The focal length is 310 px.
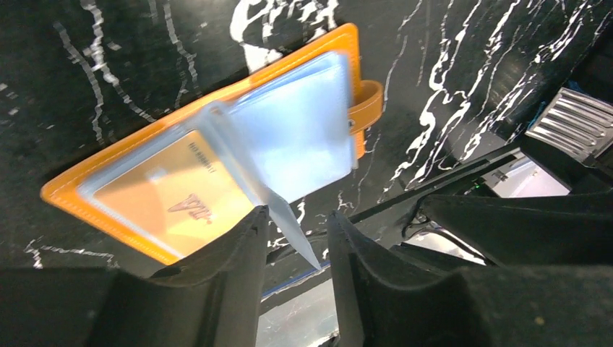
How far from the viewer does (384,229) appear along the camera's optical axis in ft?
1.305

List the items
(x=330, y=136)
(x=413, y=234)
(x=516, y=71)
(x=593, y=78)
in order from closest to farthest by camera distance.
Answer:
(x=330, y=136), (x=516, y=71), (x=593, y=78), (x=413, y=234)

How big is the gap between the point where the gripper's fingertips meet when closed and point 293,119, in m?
0.050

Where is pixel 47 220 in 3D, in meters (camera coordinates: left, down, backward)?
(0.119, 0.020, -0.145)

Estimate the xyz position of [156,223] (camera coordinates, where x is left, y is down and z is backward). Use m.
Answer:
(0.079, 0.026, -0.169)

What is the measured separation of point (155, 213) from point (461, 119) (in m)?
0.270

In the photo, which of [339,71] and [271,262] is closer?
[339,71]

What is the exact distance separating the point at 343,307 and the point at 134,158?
0.108 meters

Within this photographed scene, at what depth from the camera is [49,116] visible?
0.115 metres

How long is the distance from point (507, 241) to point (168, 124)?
0.561 ft

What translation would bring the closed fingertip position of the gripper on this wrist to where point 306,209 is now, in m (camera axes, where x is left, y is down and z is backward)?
(-0.007, 0.009, -0.112)

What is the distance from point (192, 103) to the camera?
13.9 cm

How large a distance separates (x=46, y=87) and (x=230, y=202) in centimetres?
10.4

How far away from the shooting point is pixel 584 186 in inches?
14.14

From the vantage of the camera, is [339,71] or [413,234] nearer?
[339,71]

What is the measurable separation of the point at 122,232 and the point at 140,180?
0.039 metres

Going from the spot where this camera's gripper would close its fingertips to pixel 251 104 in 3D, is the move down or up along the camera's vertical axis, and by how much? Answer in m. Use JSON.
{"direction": "up", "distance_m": 0.052}

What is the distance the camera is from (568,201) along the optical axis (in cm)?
13.7

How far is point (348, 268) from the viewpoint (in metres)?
0.087

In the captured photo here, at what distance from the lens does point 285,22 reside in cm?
13.6

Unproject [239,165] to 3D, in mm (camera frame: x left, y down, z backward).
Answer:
(33, -6, -171)

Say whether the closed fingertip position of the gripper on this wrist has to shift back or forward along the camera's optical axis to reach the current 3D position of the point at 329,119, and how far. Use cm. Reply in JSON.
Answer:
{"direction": "forward", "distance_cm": 2.4}

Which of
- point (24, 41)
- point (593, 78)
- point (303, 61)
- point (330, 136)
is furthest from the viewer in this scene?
point (593, 78)

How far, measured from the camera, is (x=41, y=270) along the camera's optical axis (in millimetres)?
34

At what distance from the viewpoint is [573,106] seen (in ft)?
1.106

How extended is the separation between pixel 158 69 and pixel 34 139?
5.4 cm

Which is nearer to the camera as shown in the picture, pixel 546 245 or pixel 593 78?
pixel 546 245
